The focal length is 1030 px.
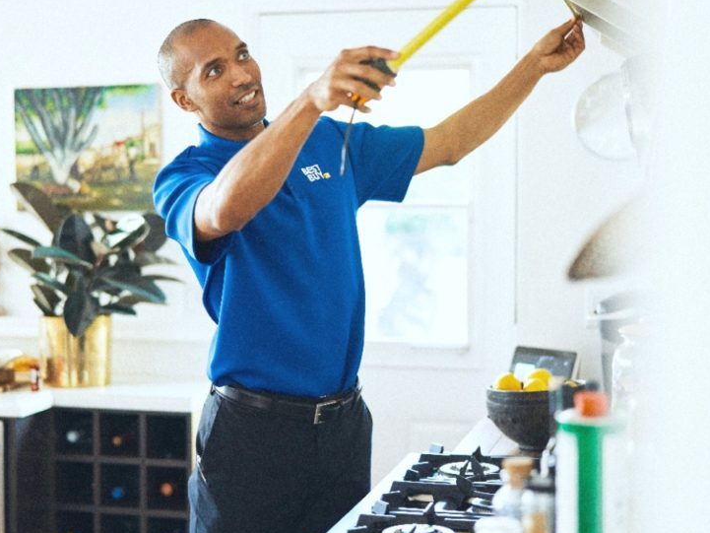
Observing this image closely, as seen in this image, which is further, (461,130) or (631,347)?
(461,130)

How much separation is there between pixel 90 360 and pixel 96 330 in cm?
11

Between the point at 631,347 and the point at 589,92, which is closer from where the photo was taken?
the point at 631,347

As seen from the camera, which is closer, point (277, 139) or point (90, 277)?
point (277, 139)

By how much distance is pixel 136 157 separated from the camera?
3.88 metres

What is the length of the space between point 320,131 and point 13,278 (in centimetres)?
232

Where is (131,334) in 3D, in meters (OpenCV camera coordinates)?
(-0.85, 0.26, 3.91)

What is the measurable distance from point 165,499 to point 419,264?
121 centimetres

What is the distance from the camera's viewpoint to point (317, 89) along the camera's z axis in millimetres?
1368

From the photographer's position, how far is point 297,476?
6.35ft

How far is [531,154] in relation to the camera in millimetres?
3218

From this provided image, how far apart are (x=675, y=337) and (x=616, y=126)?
125 cm

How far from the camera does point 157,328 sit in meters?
3.89

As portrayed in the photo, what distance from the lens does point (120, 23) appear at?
12.7 feet

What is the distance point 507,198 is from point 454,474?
1916 millimetres

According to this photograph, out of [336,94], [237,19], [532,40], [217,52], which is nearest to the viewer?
[336,94]

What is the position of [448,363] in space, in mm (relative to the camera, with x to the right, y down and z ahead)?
(330, 341, 3673)

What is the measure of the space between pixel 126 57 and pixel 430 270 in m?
1.41

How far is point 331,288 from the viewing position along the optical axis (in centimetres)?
195

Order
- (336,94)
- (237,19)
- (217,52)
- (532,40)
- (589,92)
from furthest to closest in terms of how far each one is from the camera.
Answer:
(237,19) > (532,40) > (217,52) > (589,92) > (336,94)

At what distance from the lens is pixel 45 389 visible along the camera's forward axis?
356 centimetres

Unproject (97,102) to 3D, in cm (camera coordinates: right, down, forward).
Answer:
(-98, -63, 390)

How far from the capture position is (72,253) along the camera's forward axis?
3505 millimetres
